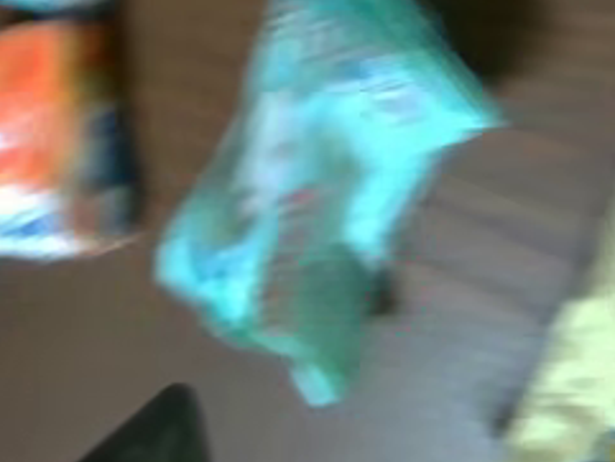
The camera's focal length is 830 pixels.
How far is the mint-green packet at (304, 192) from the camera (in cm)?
21.9
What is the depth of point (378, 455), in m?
0.26
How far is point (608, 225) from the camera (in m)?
0.22
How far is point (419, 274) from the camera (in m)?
0.24
